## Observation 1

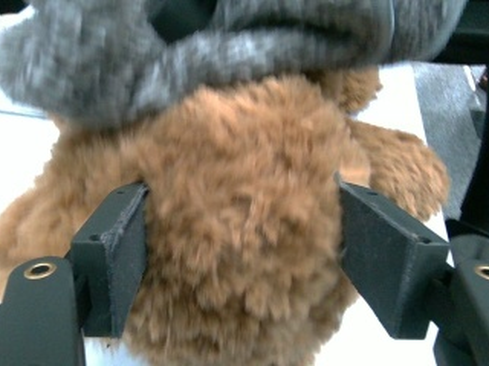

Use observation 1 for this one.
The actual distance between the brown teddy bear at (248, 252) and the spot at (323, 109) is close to 5 cm.
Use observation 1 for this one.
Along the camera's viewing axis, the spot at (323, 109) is 10 cm out.
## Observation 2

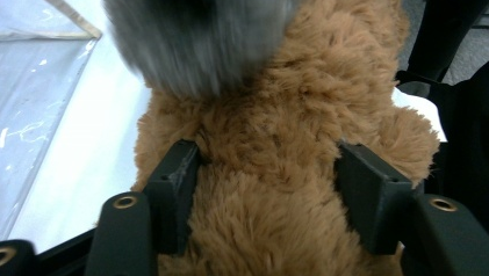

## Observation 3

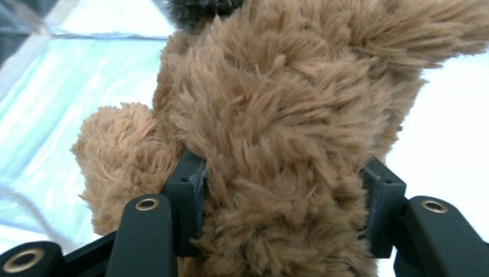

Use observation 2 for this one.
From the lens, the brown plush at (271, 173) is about 9 cm away.
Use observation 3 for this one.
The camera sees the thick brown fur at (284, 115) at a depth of 8 cm.
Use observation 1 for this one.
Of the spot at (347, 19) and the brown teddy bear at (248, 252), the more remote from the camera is the spot at (347, 19).
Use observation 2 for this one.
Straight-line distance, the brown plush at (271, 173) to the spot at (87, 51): 28 cm.
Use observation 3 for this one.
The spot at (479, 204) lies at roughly 18 cm from the camera.
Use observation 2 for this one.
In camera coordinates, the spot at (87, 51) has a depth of 27 cm.
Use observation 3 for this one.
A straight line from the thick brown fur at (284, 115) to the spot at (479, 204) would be 19 cm long.
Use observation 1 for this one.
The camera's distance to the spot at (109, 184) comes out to 9 cm.
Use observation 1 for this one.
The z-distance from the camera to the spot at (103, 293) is 6 cm.
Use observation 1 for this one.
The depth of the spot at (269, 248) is 8 cm.
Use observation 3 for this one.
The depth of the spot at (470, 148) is 19 cm.
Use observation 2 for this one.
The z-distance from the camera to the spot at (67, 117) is 24 cm.
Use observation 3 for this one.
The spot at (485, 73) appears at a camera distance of 22 cm.
